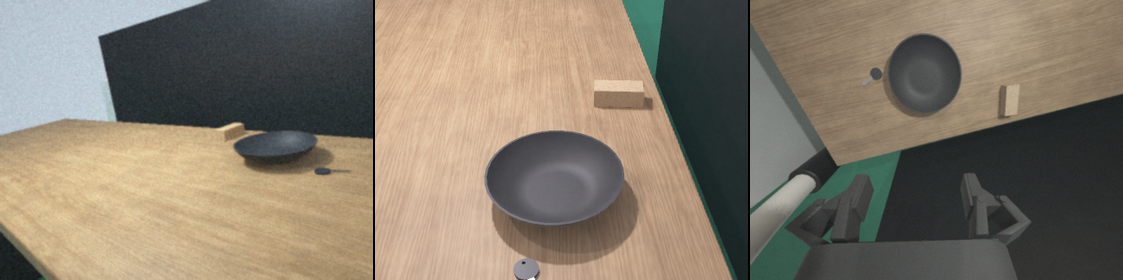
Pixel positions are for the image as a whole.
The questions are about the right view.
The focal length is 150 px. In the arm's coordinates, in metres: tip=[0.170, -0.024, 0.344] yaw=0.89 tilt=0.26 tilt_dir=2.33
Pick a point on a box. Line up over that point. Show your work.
Box: pixel (1009, 99)
Going straight down, the gripper lands at: (921, 108)
Offset right in the image ≈ 0.226 m
Offset up in the image ≈ 0.024 m
Image right, in the arm's axes = (cos(yaw), sin(yaw)) = (cos(0.89), sin(0.89)) = (0.629, 0.777)
Image up, in the arm's axes = (-sin(yaw), cos(yaw)) = (-0.777, 0.629)
Move = offset right × image right + offset up × image up = 0.226 × (0.629, 0.777) + 0.024 × (-0.777, 0.629) = (0.124, 0.191) m
Goal = tip + move = (0.170, -0.024) + (0.124, 0.191) = (0.294, 0.167) m
Distance to move = √(0.124² + 0.191²) = 0.228 m
Lined up before moving (within 0.02 m)? 0.228 ≥ 0.02, so no
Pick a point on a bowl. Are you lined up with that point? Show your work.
Bowl: pixel (924, 73)
Going straight down, the gripper lands at: (921, 108)
Offset right in the image ≈ 0.008 m
Offset up in the image ≈ 0.082 m
Image right, in the arm's axes = (cos(yaw), sin(yaw)) = (cos(0.89), sin(0.89)) = (0.629, 0.777)
Image up, in the arm's axes = (-sin(yaw), cos(yaw)) = (-0.777, 0.629)
Move = offset right × image right + offset up × image up = 0.008 × (0.629, 0.777) + 0.082 × (-0.777, 0.629) = (-0.059, 0.058) m
Goal = tip + move = (0.170, -0.024) + (-0.059, 0.058) = (0.111, 0.034) m
Distance to move = √((-0.059)² + 0.058²) = 0.083 m
Lined up (within 0.02 m)? 0.083 ≥ 0.02, so no
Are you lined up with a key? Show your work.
Key: pixel (874, 75)
Going straight down, the gripper lands at: (921, 108)
Offset right in the image ≈ -0.114 m
Offset up in the image ≈ 0.075 m
Image right, in the arm's axes = (cos(yaw), sin(yaw)) = (cos(0.89), sin(0.89)) = (0.629, 0.777)
Image up, in the arm's axes = (-sin(yaw), cos(yaw)) = (-0.777, 0.629)
Move = offset right × image right + offset up × image up = -0.114 × (0.629, 0.777) + 0.075 × (-0.777, 0.629) = (-0.130, -0.041) m
Goal = tip + move = (0.170, -0.024) + (-0.130, -0.041) = (0.040, -0.065) m
Distance to move = √((-0.130)² + (-0.041)²) = 0.136 m
Lined up (within 0.02 m)? 0.136 ≥ 0.02, so no
